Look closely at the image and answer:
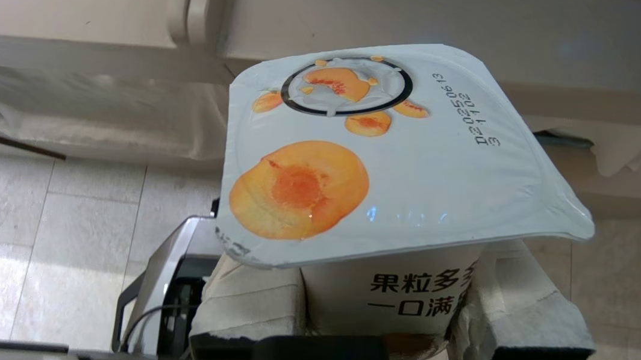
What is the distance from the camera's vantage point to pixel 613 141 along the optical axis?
24.26 inches

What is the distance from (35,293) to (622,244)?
178.7 centimetres

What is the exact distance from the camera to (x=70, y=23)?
0.330 m

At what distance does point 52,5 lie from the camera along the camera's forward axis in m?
0.334

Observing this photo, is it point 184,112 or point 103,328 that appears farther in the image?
point 103,328

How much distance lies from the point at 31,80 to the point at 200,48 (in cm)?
70.1

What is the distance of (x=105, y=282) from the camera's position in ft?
4.084

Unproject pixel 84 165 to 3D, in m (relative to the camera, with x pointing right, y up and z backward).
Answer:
(-0.772, 0.047, -1.294)

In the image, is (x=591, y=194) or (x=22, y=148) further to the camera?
(x=22, y=148)

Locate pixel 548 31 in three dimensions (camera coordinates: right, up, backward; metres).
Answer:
(0.172, 0.112, -0.283)

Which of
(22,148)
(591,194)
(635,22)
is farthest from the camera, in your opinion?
(22,148)

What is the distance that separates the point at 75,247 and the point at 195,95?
0.871 meters

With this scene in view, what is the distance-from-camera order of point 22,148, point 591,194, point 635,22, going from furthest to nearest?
1. point 22,148
2. point 591,194
3. point 635,22

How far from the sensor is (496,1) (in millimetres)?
290

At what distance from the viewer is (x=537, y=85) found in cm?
28.2

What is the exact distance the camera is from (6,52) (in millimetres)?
373

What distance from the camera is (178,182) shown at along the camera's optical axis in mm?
1249

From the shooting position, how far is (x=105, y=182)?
4.191ft

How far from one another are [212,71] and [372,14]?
0.532 ft

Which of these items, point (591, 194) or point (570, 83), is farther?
point (591, 194)

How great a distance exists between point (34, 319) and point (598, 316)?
5.554 feet

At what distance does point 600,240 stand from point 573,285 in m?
0.148

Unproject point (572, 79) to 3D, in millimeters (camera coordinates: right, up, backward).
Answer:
(186, 75, -278)
